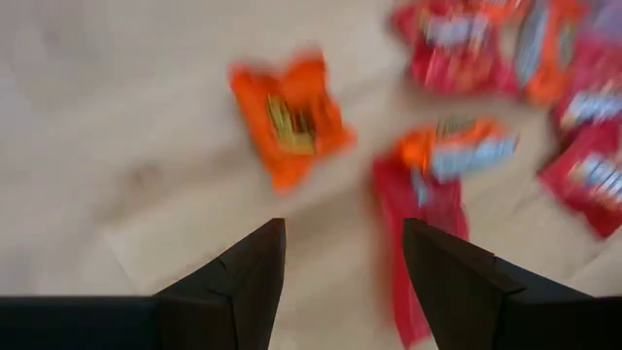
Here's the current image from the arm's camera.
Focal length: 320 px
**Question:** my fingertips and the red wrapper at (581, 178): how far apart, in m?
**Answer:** about 0.199 metres

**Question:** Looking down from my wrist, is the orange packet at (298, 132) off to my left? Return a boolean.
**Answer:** true

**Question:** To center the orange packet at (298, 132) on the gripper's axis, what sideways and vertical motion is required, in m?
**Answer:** 0.017 metres to the left / 0.024 metres up

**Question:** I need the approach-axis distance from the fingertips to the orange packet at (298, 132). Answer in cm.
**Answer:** about 5.3 centimetres

